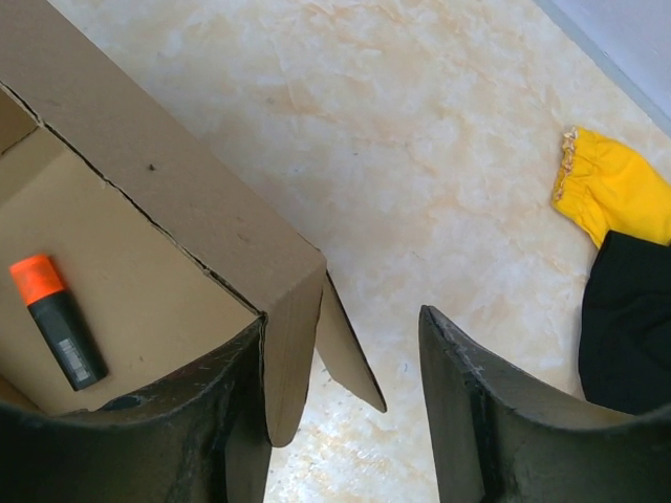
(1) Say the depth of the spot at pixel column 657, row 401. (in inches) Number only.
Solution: 14
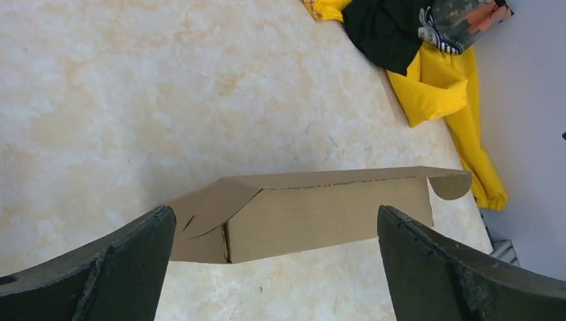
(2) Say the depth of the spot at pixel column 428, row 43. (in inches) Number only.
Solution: 30
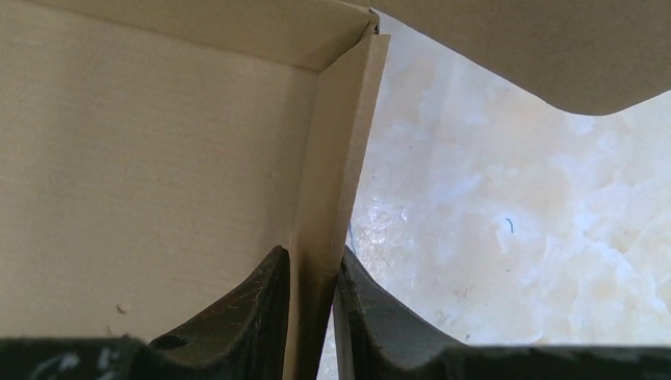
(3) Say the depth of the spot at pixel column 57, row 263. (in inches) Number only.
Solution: 6
